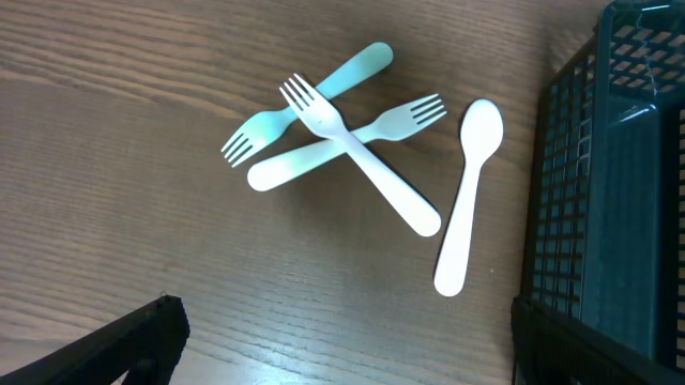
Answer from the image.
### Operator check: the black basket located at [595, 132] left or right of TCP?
Right

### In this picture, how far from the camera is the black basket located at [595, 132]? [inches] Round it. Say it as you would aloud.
Eight inches

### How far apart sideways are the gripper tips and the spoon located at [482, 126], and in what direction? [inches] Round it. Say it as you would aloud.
Four inches right

